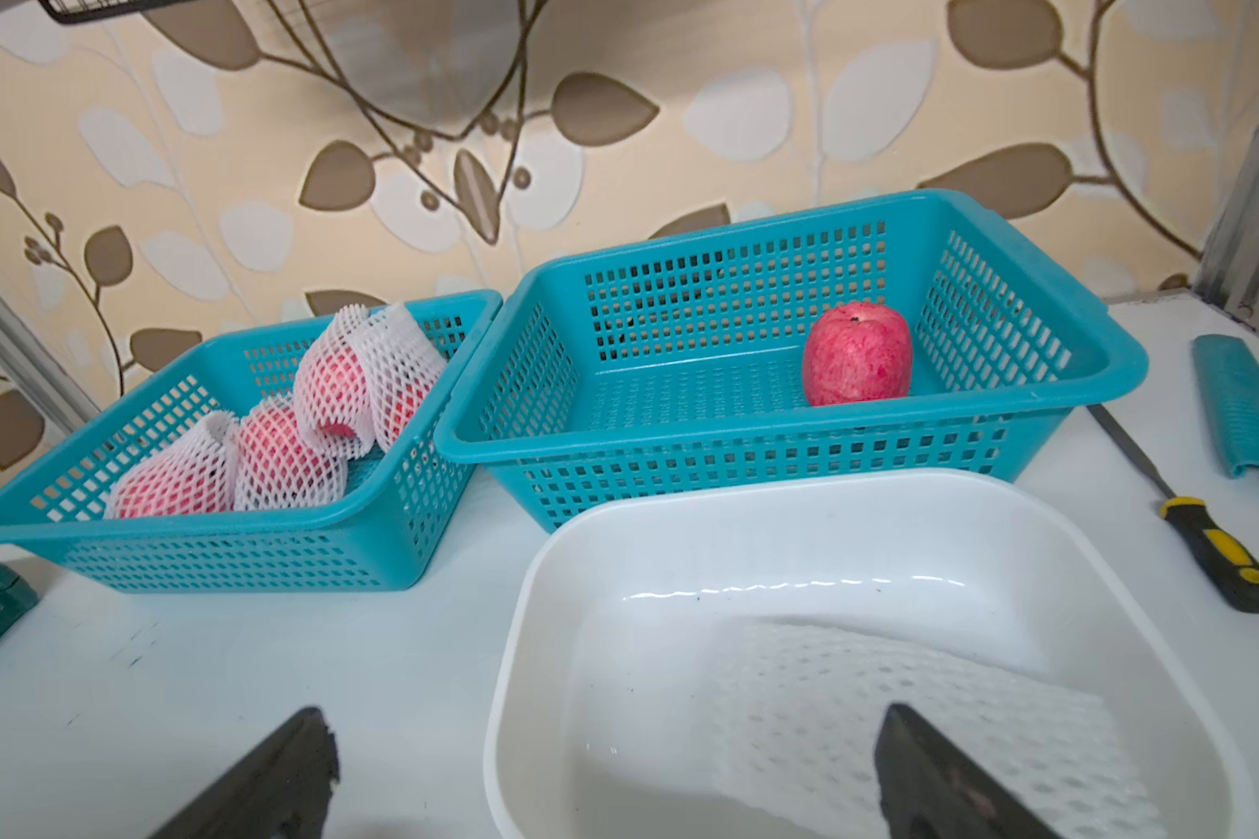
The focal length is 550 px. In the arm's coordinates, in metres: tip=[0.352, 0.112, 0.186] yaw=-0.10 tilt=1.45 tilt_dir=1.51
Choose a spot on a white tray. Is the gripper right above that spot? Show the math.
White tray: at (935, 558)
Where the gripper would land: below the picture
Error right in the picture ≈ 0.140 m
Error up in the picture ≈ 0.150 m
Picture right, in the arm's axes = (cos(yaw), sin(yaw)) = (cos(-0.10), sin(-0.10)) = (0.995, -0.100)
Picture up, in the arm's axes = (-sin(yaw), cos(yaw)) = (0.100, 0.995)
Move = error right × picture right + error up × picture up = 0.140 × (0.995, -0.100) + 0.150 × (0.100, 0.995) = (0.154, 0.135) m
Target = tip + move = (0.352, 0.112) + (0.154, 0.135) = (0.506, 0.247) m
Distance to move = √(0.154² + 0.135²) = 0.205 m
Lined up (within 0.02 m)? 0.205 ≥ 0.02, so no
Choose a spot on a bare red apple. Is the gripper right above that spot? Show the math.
Bare red apple: at (860, 339)
Where the gripper would land: below the picture
Error right in the picture ≈ 0.148 m
Error up in the picture ≈ 0.271 m
Picture right, in the arm's axes = (cos(yaw), sin(yaw)) = (cos(-0.10), sin(-0.10)) = (0.995, -0.100)
Picture up, in the arm's axes = (-sin(yaw), cos(yaw)) = (0.100, 0.995)
Move = error right × picture right + error up × picture up = 0.148 × (0.995, -0.100) + 0.271 × (0.100, 0.995) = (0.174, 0.255) m
Target = tip + move = (0.352, 0.112) + (0.174, 0.255) = (0.526, 0.367) m
Distance to move = √(0.174² + 0.255²) = 0.309 m
Lined up (within 0.02 m)? 0.309 ≥ 0.02, so no
